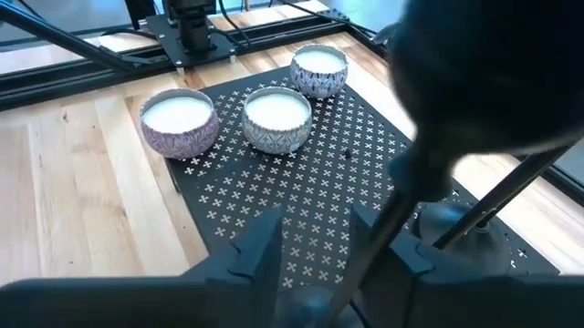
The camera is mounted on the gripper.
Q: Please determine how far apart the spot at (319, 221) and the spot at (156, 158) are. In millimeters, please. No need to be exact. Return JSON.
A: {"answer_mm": 304}
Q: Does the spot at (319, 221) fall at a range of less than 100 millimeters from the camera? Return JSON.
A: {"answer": false}
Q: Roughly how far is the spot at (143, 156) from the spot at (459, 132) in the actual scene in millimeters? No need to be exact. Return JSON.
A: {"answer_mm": 451}
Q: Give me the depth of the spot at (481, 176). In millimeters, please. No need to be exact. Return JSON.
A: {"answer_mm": 461}
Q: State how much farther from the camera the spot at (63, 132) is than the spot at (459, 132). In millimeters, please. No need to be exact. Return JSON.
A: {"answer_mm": 399}
